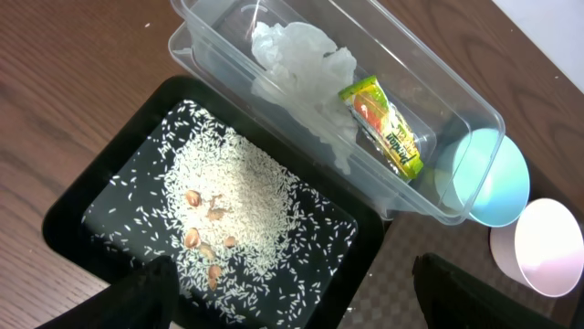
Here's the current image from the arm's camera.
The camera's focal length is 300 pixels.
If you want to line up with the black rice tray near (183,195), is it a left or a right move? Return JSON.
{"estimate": "left"}
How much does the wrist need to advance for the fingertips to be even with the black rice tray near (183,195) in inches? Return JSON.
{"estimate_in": 7.3}
